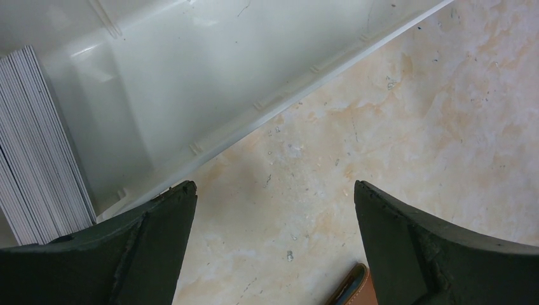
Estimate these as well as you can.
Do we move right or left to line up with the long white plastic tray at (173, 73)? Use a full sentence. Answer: To center on the long white plastic tray at (173, 73), the arm must translate left.
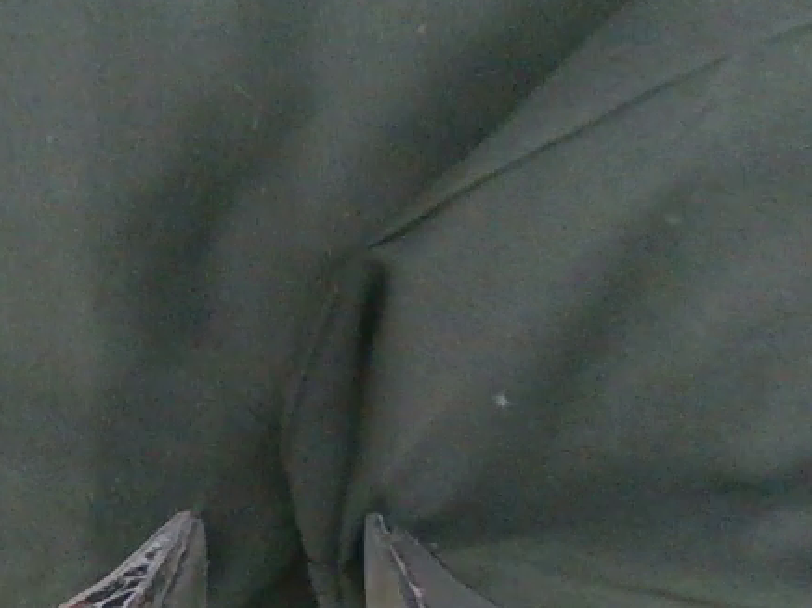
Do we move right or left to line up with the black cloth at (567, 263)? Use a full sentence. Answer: To center on the black cloth at (567, 263), the arm must translate right.
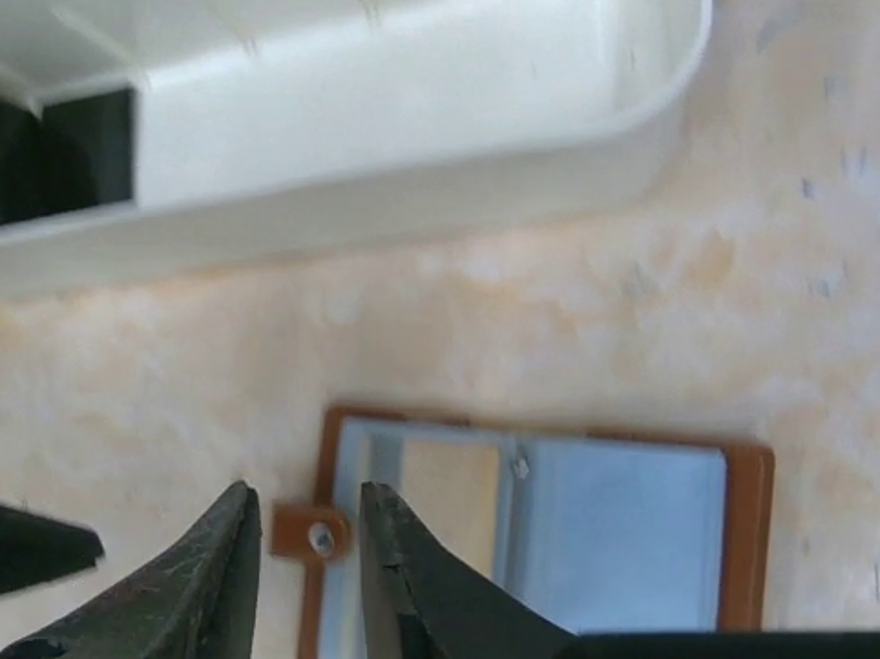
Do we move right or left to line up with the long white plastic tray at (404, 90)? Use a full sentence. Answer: To center on the long white plastic tray at (404, 90), the arm must translate right.
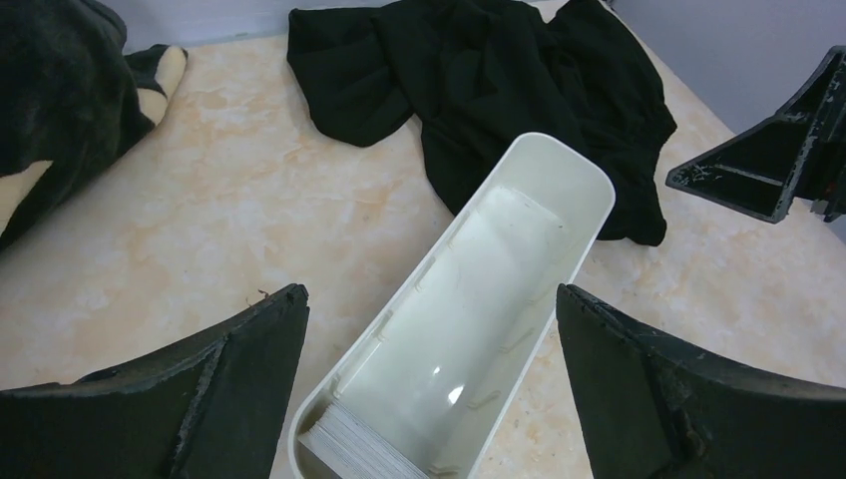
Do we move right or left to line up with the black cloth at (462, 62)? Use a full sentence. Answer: To center on the black cloth at (462, 62), the arm must translate right.
